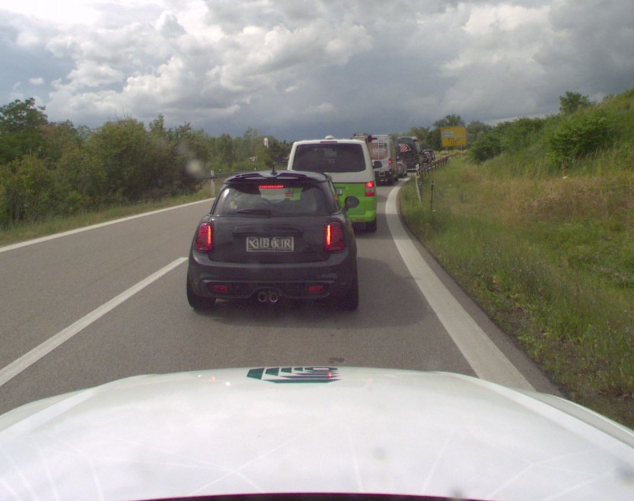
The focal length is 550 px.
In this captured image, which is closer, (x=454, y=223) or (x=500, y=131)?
(x=454, y=223)

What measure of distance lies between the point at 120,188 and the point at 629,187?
962 inches

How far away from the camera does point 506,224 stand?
45.3ft

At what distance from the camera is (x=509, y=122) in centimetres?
6864

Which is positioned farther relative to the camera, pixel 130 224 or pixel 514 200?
pixel 514 200

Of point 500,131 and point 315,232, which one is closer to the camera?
point 315,232

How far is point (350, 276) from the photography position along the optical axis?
5.42 m

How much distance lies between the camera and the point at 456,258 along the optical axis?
8569 millimetres

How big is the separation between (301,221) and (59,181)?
74.2 feet

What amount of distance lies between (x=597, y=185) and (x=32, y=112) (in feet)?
241

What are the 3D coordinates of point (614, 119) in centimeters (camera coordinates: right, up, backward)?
(1235, 547, -2329)

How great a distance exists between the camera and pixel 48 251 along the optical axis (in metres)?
9.47

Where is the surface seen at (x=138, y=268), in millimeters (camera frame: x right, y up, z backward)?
(-2570, -235, -7924)

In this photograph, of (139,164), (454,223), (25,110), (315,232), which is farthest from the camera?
(25,110)

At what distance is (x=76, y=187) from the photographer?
2481 cm

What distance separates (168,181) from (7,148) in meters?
39.6

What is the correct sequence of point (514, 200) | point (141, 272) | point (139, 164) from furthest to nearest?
point (139, 164) > point (514, 200) > point (141, 272)

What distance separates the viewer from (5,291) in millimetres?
6714

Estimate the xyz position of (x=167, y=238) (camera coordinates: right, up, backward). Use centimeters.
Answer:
(-302, 27, -1102)

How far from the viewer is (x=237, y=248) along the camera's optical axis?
546 centimetres

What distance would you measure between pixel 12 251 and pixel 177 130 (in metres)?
23.6

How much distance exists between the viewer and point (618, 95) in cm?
3978

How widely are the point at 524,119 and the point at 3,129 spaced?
63802 mm
